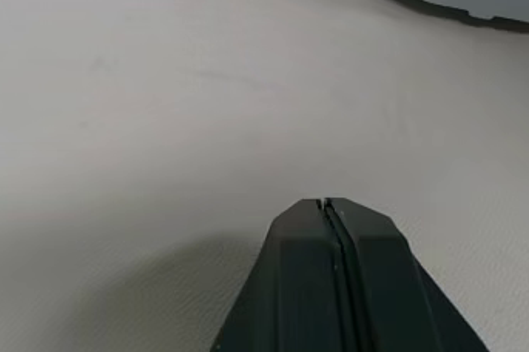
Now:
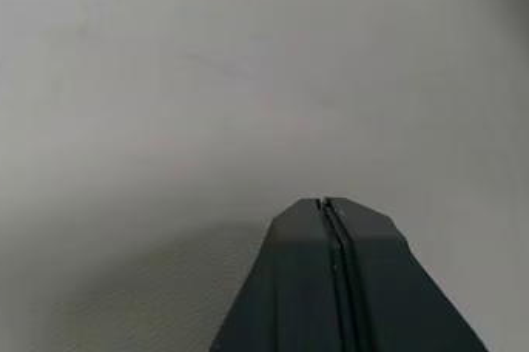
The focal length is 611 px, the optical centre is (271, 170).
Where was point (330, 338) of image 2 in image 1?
on the gripper
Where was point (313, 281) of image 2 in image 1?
on the gripper
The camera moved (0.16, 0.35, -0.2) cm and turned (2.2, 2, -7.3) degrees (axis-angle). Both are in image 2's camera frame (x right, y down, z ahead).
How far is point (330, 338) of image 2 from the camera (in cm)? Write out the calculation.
Same point in image 1: it moves with the camera, so can't triangulate
Estimated depth ≈ 6.3 cm
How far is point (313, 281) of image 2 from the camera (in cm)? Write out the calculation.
Same point in image 1: it moves with the camera, so can't triangulate
Estimated depth ≈ 7.0 cm
